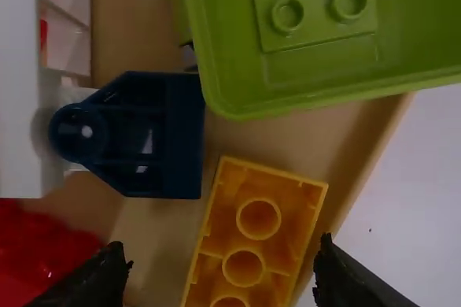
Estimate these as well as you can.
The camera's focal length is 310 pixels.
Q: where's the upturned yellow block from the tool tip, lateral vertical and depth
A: 0.8 centimetres right / 0.2 centimetres down / 0.0 centimetres back
